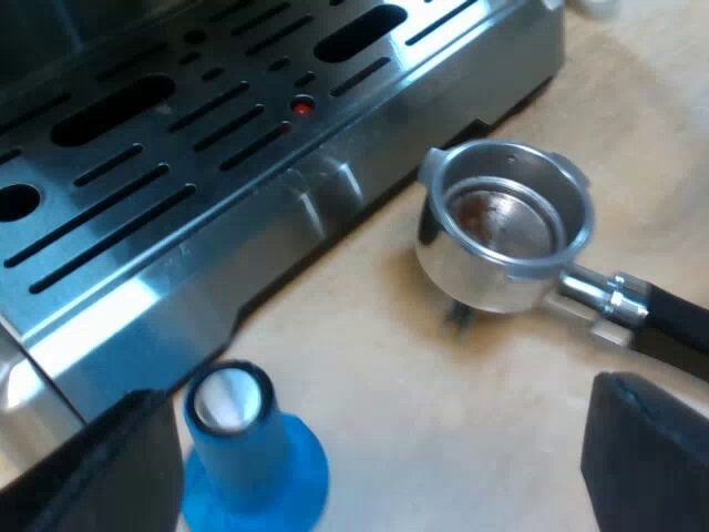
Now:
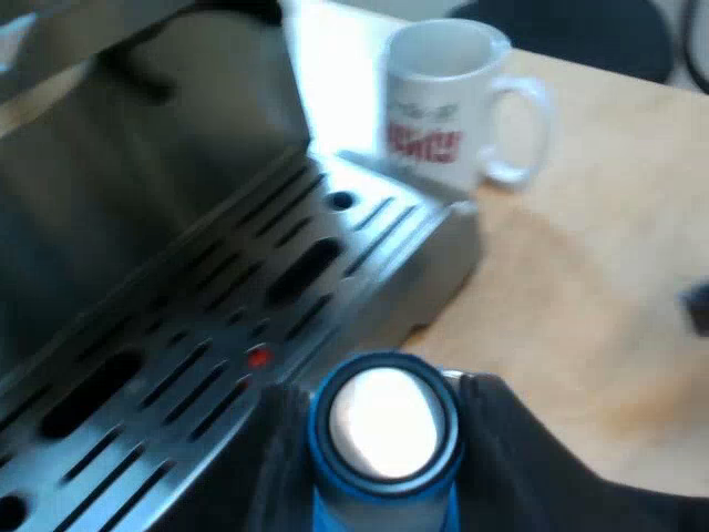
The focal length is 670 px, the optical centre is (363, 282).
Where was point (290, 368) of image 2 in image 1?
[336, 122]
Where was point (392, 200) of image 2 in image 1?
out of view
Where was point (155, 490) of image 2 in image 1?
[172, 210]
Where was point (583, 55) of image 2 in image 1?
out of view
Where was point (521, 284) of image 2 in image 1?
[594, 109]
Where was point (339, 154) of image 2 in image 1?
out of view
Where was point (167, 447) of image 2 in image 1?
[193, 172]
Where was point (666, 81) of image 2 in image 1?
out of view
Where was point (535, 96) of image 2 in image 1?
out of view
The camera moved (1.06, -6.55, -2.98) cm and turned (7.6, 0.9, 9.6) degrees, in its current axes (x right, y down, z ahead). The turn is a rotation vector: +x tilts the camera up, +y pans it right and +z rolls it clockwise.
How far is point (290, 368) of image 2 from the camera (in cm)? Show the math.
In image 1: (336, 122)
Lens distortion: small
Corrected for the turn = (336, 122) rotated by (-7.6, -0.9, -9.6) degrees = (308, 220)
Disparity in y = 220 - 368 = -148 px
Pixels from centre = 220 - 282 = -62 px
Depth = (focal length * move down - pixels from centre * move ahead) / disparity = (670 * (-6.55) - (-62) * (-2.98)) / (-148) = (-4388.5 - 184.76) / (-148) = -4573.26 / (-148) = 30.9 cm
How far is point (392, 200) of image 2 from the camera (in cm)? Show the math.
In image 1: out of view, so can't triangulate
Depth by eye ~ 39.1 cm
